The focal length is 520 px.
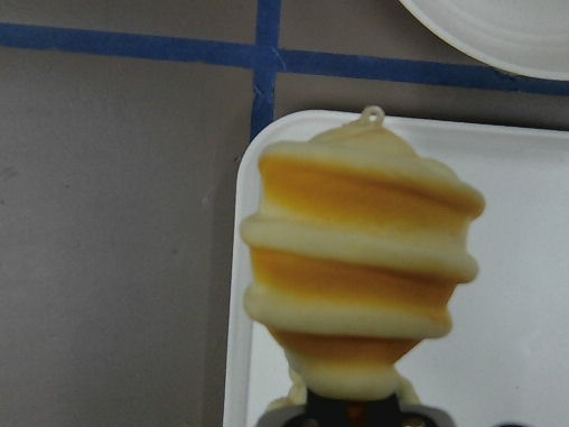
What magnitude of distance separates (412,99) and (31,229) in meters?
0.19

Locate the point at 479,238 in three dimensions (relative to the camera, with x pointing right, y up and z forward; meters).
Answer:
(0.095, -0.012, 0.247)

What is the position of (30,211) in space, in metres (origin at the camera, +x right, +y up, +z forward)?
(-0.116, 0.001, 0.244)

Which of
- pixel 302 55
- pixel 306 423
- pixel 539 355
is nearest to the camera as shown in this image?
pixel 306 423

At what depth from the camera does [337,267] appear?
118 mm

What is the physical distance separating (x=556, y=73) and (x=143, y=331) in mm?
219

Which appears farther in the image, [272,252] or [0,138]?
[0,138]

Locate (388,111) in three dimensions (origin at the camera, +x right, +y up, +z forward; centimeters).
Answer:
(4.7, 4.7, 23.3)

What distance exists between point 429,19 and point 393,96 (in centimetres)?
4.2

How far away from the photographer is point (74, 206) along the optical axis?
9.59 inches

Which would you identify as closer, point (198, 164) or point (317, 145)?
point (317, 145)

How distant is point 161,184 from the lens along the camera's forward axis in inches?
9.49

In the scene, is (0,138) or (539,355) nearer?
(0,138)

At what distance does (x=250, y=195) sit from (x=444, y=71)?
104mm

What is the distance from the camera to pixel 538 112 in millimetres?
234

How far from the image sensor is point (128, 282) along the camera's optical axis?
0.25 meters

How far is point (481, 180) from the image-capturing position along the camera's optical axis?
240 mm

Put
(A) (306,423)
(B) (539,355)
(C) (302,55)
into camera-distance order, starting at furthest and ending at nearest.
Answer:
1. (B) (539,355)
2. (C) (302,55)
3. (A) (306,423)

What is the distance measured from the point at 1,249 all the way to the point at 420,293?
0.681ft

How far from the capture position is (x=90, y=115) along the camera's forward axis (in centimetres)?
23.3

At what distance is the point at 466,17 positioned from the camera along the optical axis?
0.699 feet

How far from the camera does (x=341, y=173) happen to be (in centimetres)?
11.8

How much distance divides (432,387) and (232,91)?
179 millimetres
